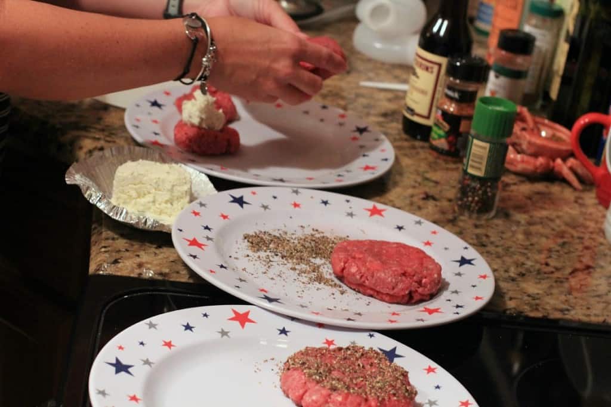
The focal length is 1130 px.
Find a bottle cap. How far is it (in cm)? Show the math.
Position in the image: (494, 117)
Edges: (473, 121), (515, 113)
Span in the image = sqrt((515 - 473)**2 + (121 - 113)**2) = 43 px
Physical span ~ 4.0 cm
Depth = focal length * physical span / span in the image = 1130 * 4.0 / 43 = 105.1 cm
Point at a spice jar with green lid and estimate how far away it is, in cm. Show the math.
Position in the image: (485, 157)
Edges: (473, 216), (497, 98)
Span in the image = sqrt((497 - 473)**2 + (216 - 98)**2) = 120 px
Physical span ~ 11.3 cm
Depth = focal length * physical span / span in the image = 1130 * 11.3 / 120 = 106.4 cm
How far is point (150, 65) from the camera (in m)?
1.004
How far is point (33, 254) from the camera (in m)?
1.184
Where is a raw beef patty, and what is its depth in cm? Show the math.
Position in the image: (386, 270)
Edges: (331, 257), (440, 283)
Span in the image = sqrt((440 - 331)**2 + (283 - 257)**2) = 112 px
Physical span ~ 9.1 cm
Depth = focal length * physical span / span in the image = 1130 * 9.1 / 112 = 91.8 cm
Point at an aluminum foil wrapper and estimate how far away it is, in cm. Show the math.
Position in the image: (104, 179)
Edges: (66, 175), (215, 193)
Span in the image = sqrt((215 - 66)**2 + (193 - 175)**2) = 150 px
Physical span ~ 13.5 cm
Depth = focal length * physical span / span in the image = 1130 * 13.5 / 150 = 101.7 cm
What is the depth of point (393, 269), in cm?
91.4
